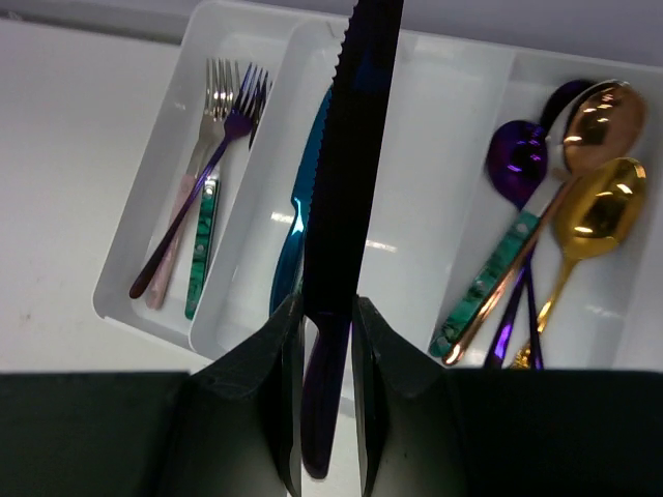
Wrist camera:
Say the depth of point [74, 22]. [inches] About 16.5 inches.
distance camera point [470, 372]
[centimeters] About 3.3 centimeters.
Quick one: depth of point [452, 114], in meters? About 0.303 meters.
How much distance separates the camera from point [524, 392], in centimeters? About 3.1 centimeters.
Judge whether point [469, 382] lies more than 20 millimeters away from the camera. Yes.
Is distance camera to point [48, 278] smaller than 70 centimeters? Yes.
